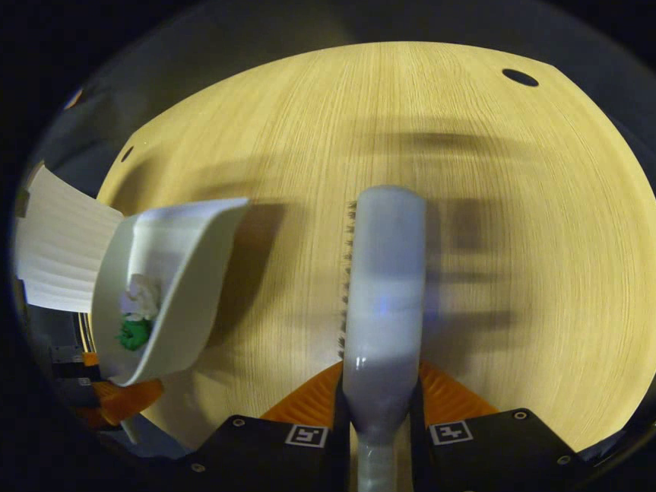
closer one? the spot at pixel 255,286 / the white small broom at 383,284 The white small broom at 383,284 sits closer.
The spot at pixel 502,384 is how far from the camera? The depth is 0.109 m.
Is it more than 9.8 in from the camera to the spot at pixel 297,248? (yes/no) No.
